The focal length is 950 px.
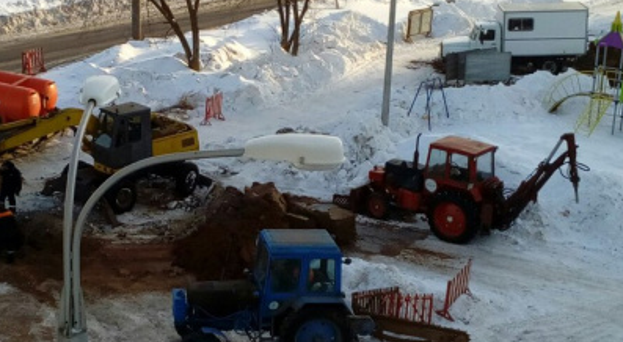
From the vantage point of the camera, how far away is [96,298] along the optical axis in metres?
17.3

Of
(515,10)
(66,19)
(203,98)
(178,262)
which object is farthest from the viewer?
(66,19)

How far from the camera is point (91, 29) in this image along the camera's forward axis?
41936 mm

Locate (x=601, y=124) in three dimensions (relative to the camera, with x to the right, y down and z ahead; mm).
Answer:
(8054, -1279, 27704)

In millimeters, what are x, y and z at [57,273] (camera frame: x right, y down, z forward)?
(-4964, 2010, 18189)

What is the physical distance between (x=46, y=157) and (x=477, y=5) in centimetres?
2621

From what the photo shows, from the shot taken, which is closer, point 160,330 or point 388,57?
point 160,330

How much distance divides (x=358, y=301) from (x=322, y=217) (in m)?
3.53

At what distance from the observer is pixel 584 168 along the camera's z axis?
74.3 ft

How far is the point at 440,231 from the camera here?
20.6 metres

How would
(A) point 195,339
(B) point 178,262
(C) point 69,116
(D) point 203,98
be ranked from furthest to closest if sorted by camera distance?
(D) point 203,98 → (C) point 69,116 → (B) point 178,262 → (A) point 195,339

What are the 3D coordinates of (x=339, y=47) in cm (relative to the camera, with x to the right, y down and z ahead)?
(103, -460, 3607)

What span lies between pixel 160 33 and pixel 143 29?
1.32m

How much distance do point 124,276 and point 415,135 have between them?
10.6m

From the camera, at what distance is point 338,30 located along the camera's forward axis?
37.5m

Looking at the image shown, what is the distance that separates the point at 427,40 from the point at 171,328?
2660 centimetres

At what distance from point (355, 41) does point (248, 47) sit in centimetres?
414

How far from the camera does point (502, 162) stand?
23370 mm

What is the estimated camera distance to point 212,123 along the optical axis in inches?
1106

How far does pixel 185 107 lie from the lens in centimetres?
2918

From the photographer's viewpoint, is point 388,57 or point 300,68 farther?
point 300,68

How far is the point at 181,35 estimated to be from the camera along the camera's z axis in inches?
1250

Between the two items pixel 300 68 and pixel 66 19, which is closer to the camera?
pixel 300 68
